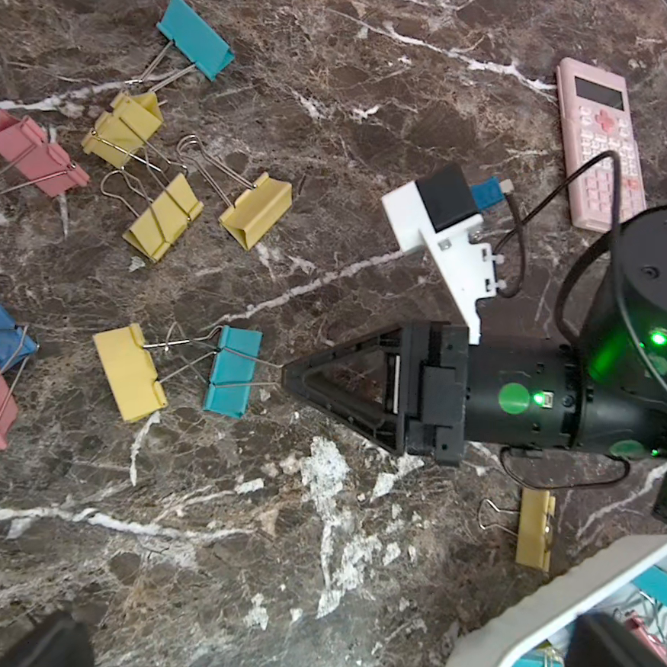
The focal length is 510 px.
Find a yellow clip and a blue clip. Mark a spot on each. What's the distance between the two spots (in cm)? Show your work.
Yellow clip: at (129, 367), depth ≈ 29.7 cm
Blue clip: at (190, 33), depth ≈ 36.6 cm
Gap across the image ≈ 22.1 cm
Depth gap = 36.6 - 29.7 = 6.9 cm
Straight-line distance = √(gap across the image² + depth gap²) = √(22.1² + 6.9²) = 23.2 cm
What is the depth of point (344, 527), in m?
0.336
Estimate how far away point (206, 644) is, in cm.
29.5
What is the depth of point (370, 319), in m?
0.377
